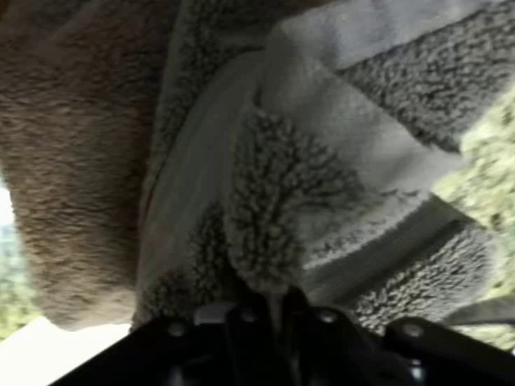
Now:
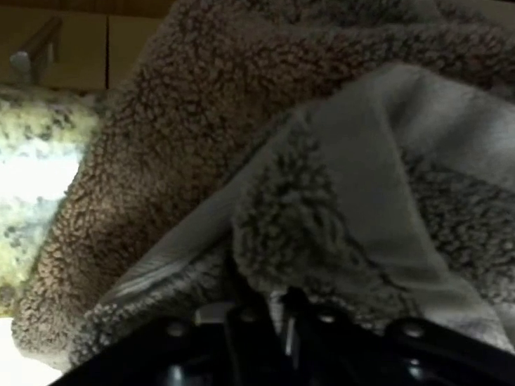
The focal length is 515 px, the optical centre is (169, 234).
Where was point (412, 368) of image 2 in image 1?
on the gripper
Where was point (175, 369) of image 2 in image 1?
on the gripper
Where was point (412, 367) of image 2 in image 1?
on the gripper
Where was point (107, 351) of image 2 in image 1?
on the gripper
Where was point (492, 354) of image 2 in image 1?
on the gripper
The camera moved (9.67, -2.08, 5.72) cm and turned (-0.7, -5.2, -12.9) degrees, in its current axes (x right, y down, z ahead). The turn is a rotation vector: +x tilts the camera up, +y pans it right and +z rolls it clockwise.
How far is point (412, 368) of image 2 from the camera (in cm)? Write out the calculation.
Match in image 1: it moves with the camera, so can't triangulate
Estimated depth ≈ 11.3 cm
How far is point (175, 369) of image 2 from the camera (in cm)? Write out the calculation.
Match in image 1: it moves with the camera, so can't triangulate
Estimated depth ≈ 11.4 cm
